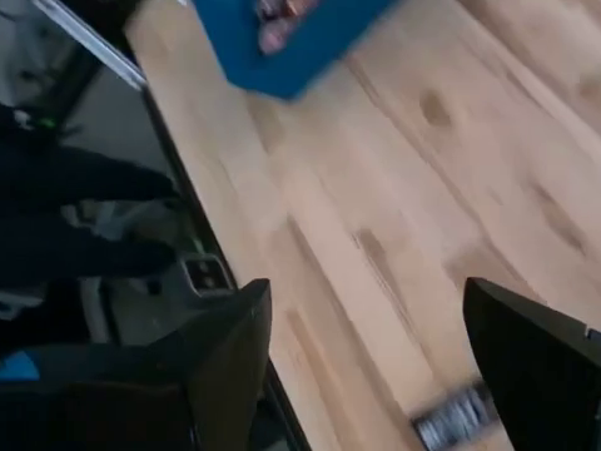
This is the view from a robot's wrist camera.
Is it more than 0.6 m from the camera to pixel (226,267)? no
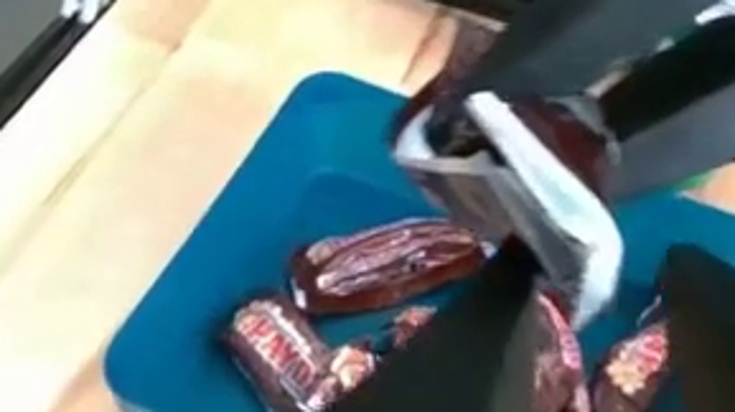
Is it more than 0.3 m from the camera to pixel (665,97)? no
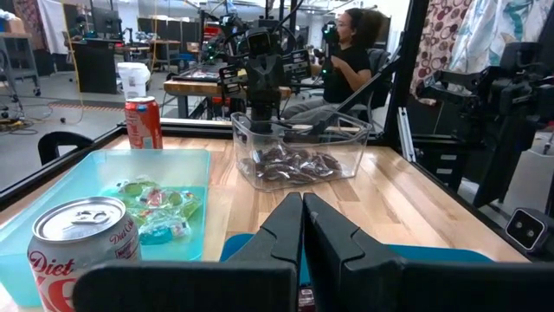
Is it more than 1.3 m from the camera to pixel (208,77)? yes
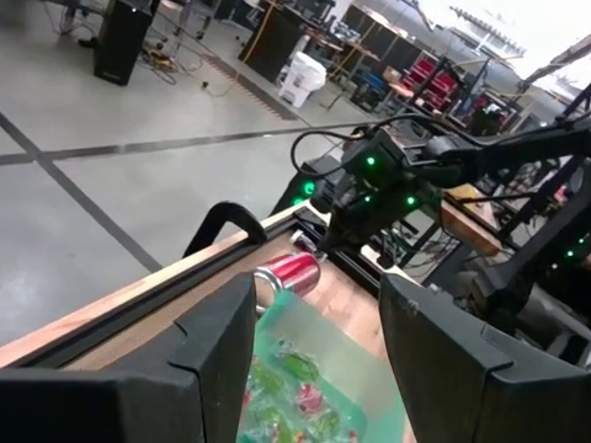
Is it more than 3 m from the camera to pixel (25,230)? no
